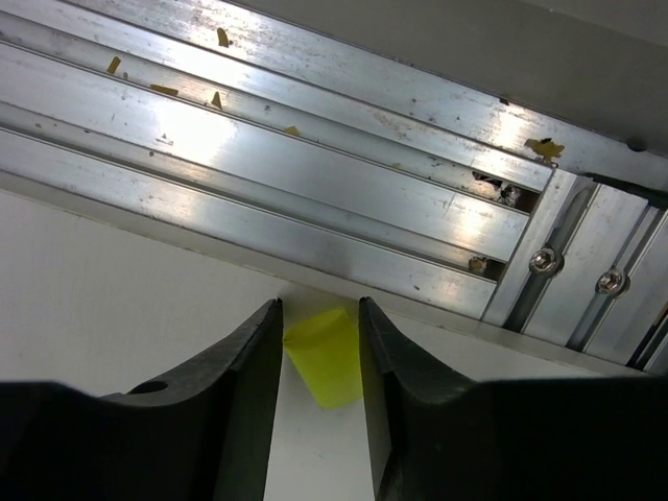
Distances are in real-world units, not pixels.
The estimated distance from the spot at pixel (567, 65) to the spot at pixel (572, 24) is 20 mm.
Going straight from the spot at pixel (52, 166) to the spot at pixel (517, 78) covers 170 mm.
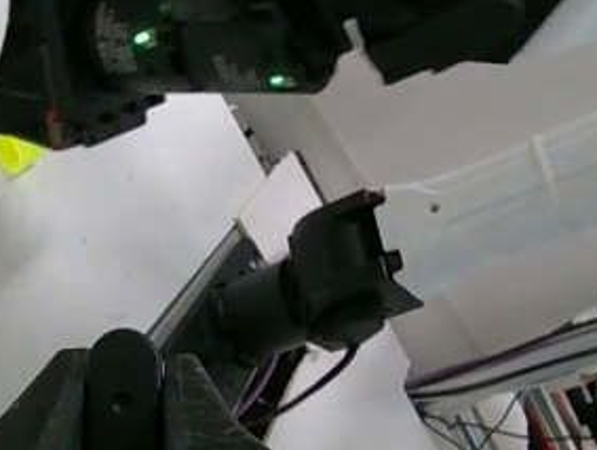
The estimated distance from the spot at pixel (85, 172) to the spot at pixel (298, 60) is 254 mm.
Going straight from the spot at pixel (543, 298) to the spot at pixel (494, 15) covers 639 mm.
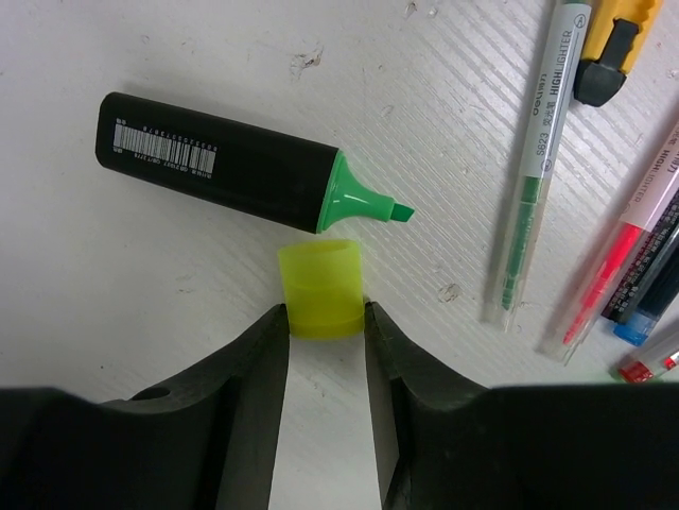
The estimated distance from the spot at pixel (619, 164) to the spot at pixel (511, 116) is 39 mm.
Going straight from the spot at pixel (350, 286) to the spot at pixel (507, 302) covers 54 mm.
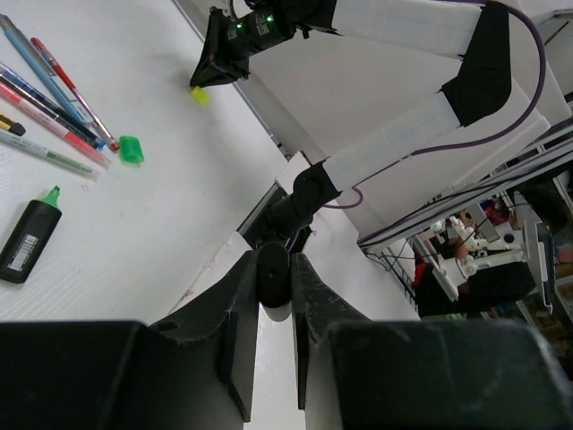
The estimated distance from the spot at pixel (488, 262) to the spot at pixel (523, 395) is 1575 mm.
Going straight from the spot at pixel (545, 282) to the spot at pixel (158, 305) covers 709 mm.
